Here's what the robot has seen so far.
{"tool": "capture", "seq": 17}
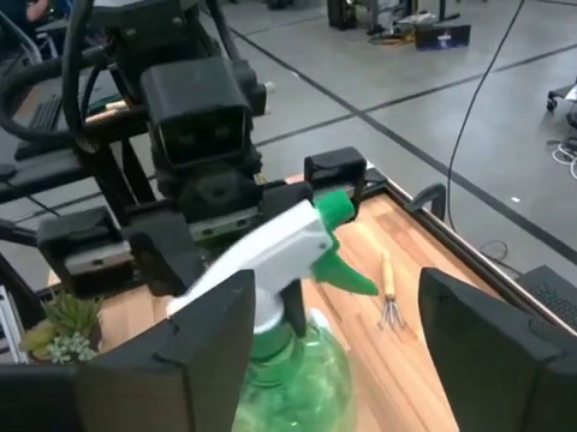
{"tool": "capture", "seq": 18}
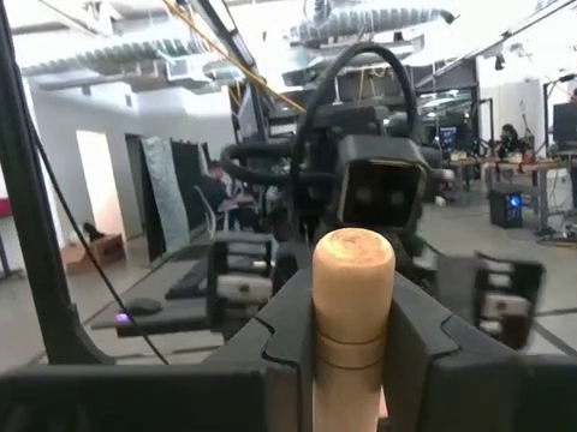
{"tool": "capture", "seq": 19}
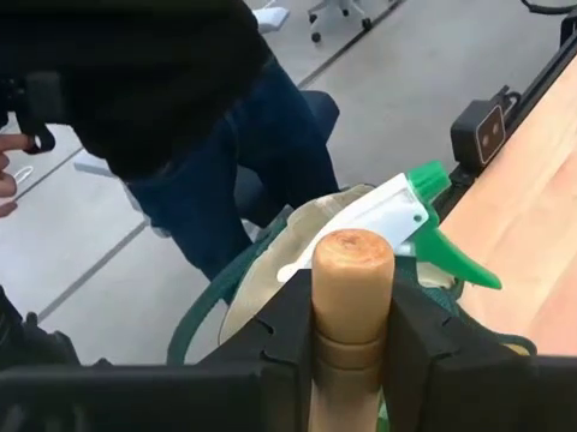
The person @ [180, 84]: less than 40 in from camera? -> yes
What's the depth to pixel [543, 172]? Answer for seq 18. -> about 185.9 in
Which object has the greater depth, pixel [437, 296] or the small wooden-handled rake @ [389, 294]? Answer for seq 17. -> the small wooden-handled rake @ [389, 294]
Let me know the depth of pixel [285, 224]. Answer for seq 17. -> about 6.6 in
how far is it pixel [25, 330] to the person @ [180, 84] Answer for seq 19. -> about 14.4 in
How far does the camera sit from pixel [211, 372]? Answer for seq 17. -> about 2.7 in
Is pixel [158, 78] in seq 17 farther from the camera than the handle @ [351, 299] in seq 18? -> yes
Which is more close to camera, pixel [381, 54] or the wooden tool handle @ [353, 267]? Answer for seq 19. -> the wooden tool handle @ [353, 267]
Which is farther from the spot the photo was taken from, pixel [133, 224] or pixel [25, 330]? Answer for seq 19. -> pixel [133, 224]
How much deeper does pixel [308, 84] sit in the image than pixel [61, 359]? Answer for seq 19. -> about 83.6 in
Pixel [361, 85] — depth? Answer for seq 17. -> about 144.8 in
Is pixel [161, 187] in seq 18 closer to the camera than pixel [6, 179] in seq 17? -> no
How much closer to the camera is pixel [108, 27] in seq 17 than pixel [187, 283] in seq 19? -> 58.3 in
